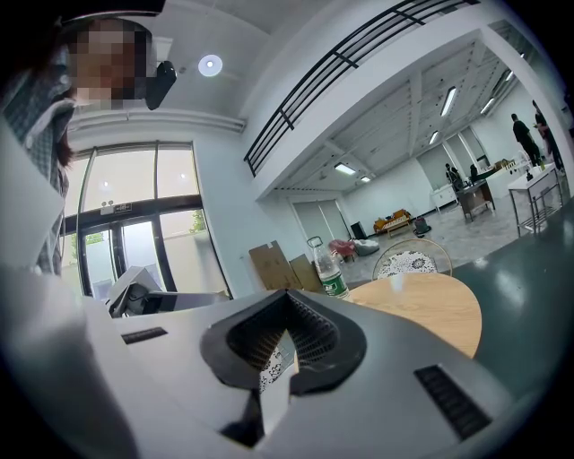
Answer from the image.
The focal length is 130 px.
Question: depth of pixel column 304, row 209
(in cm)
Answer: Roughly 441.2cm

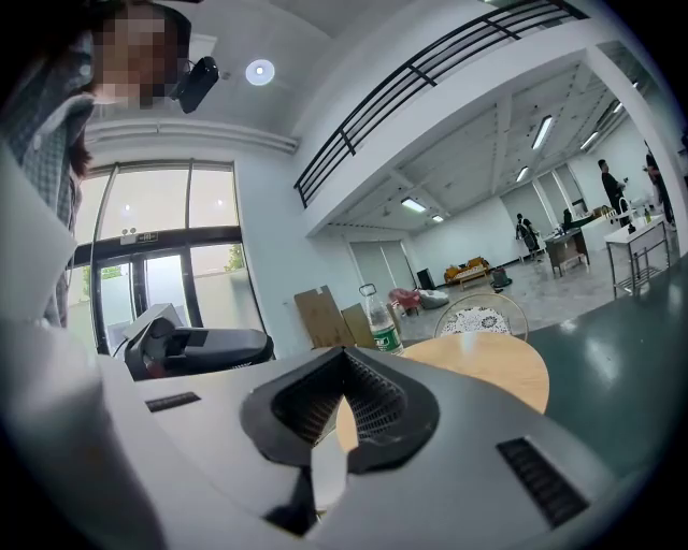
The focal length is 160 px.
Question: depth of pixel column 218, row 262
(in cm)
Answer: Roughly 228.3cm

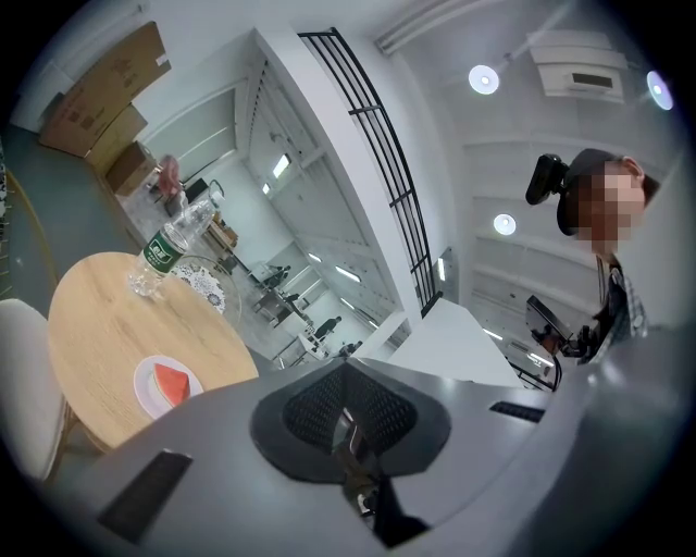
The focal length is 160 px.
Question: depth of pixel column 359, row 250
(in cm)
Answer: Roughly 328.5cm

